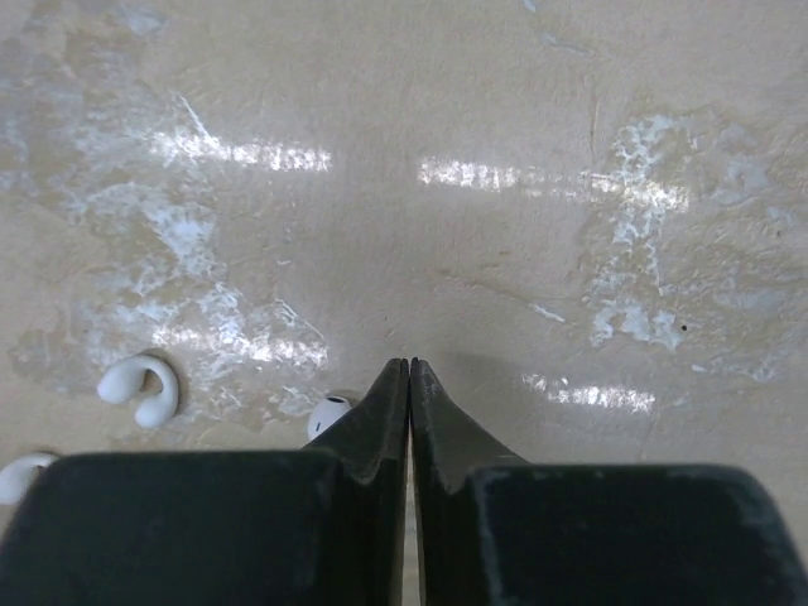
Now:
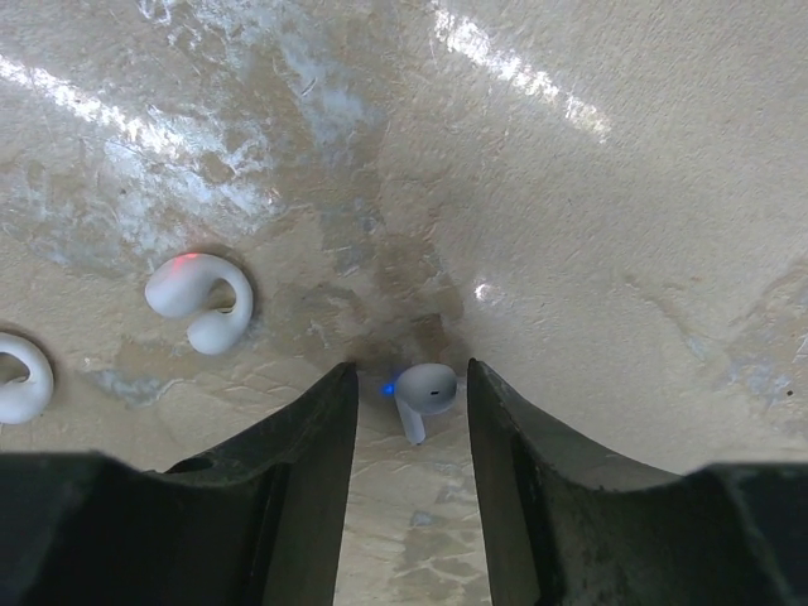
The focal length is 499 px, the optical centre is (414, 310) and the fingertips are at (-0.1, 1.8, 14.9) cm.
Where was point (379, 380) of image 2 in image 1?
[289, 423]
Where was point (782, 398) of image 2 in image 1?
[680, 335]
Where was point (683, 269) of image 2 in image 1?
[487, 248]
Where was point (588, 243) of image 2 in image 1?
[394, 256]
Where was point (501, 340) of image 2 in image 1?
[368, 359]
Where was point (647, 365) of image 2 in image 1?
[511, 343]
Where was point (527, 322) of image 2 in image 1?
[381, 337]
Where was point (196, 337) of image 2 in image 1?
[139, 416]
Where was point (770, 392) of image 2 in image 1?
[661, 332]
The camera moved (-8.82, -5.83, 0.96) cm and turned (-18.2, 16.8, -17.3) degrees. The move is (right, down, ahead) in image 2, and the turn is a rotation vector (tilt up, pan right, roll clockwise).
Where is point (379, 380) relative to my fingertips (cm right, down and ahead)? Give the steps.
Same point in image 1: (289, 423)
Lens distortion: small
Corrected for the turn = (289, 423) rotated by (18.2, -16.8, 17.3) degrees = (111, 196)
Disparity in x = 111 - 379 = -268 px
Pixels from centre = 111 - 414 = -303 px
Depth = (focal length · move right - pixels from centre · move ahead) / disparity = (499 · (-8.82) - (-303) · 0.96) / (-268) = (-4401.18 - (-290.88)) / (-268) = -4110.3 / (-268) = 15.3 cm
Right of the camera = (x - centre x) · depth / focal length = (379 - 414) · 15.3 / 499 = -1.1 cm
Down from the camera = (y - centre y) · depth / focal length = (380 - 310) · 15.3 / 499 = 2.1 cm
Offset = (right, down, depth) - fingertips = (-1.1, 2.1, 15.3) - (-0.1, 1.8, 14.9) = (-1.0, 0.3, 0.4) cm
Between the fingers? yes
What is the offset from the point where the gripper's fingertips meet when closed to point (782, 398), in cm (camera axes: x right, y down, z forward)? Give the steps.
Same point in image 1: (680, 335)
Lens distortion: small
Corrected for the turn = (680, 335) rotated by (18.2, -16.8, 17.3) degrees = (522, 232)
Disparity in x = 522 - 782 = -260 px
Pixels from centre = 522 - 414 = 108 px
Depth = (focal length · move right - pixels from centre · move ahead) / disparity = (499 · (-8.82) - 108 · 0.96) / (-260) = (-4401.18 - 103.68) / (-260) = -4504.86 / (-260) = 17.3 cm
Right of the camera ≈ 13.0 cm
Down from the camera ≈ 3.1 cm
Offset = (right, down, depth) - fingertips = (13.0, 3.1, 17.3) - (-0.1, 1.8, 14.9) = (13.1, 1.3, 2.4) cm
Between the fingers? no
